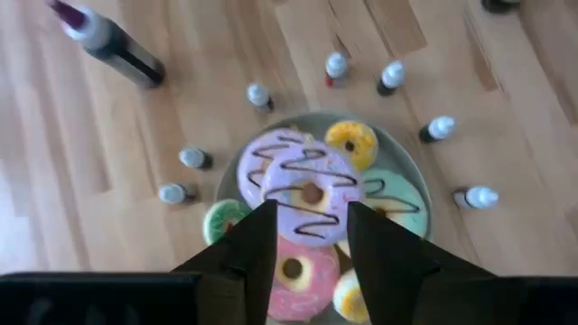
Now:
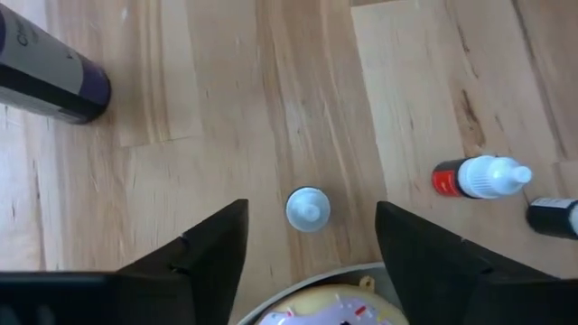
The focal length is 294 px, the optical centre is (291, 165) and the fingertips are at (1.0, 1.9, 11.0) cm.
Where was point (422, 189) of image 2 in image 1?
[322, 88]
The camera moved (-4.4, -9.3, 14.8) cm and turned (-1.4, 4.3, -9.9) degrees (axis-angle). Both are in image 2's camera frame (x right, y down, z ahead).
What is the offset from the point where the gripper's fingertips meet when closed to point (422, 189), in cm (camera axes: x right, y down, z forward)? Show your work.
Match in image 1: (322, 88)
Lens distortion: small
Without the rotation = (322, 88) rotated by (1.4, -4.3, 9.9) degrees = (313, 85)
Disparity in x = 313 − 422 = -109 px
Pixels from centre = 313 − 291 = 22 px
Depth = (focal length × move right − pixels from centre × move ahead) ÷ disparity = (294 × (-4.4) − 22 × 14.8) ÷ (-109) = (-1293.6 − 325.6) ÷ (-109) = -1619.2 ÷ (-109) = 14.9 cm
Right of the camera = (x − centre x) × depth ÷ focal length = (422 − 291) × 14.9 ÷ 294 = 6.6 cm
Down from the camera = (y − centre y) × depth ÷ focal length = (189 − 165) × 14.9 ÷ 294 = 1.2 cm
Offset = (right, down, depth) − fingertips = (6.6, 1.2, 14.9) − (1.0, 1.9, 11.0) = (5.6, -0.7, 3.9) cm
Between the fingers? no
